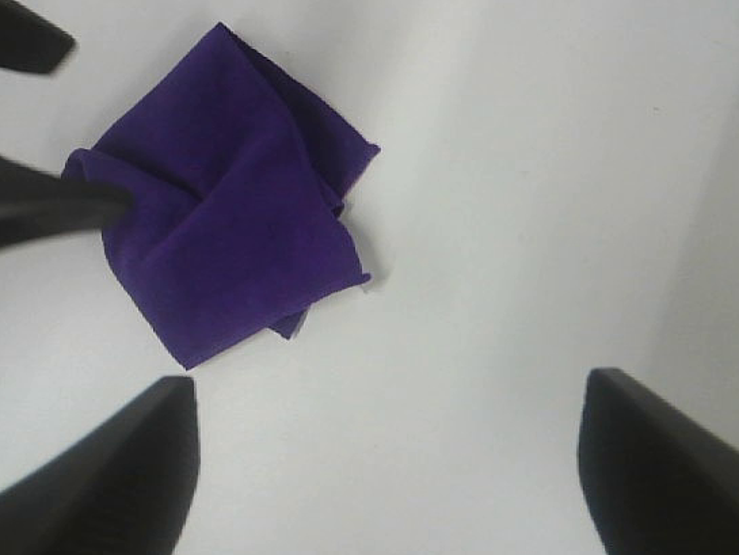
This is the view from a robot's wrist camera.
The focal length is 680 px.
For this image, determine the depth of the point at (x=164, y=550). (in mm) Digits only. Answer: 107
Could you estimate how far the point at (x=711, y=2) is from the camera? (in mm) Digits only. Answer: 416
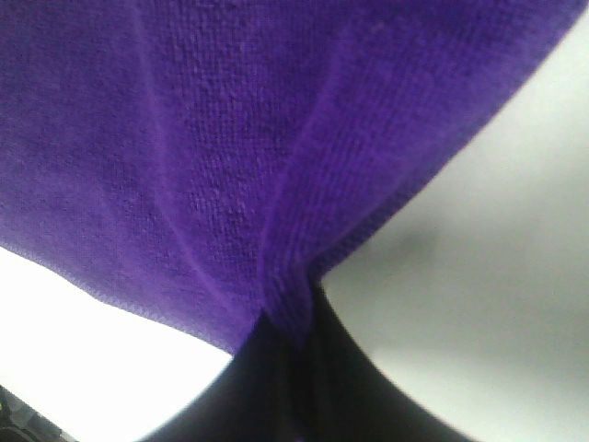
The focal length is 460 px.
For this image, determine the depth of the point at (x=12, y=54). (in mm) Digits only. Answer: 122
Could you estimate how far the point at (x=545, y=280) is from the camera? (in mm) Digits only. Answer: 90
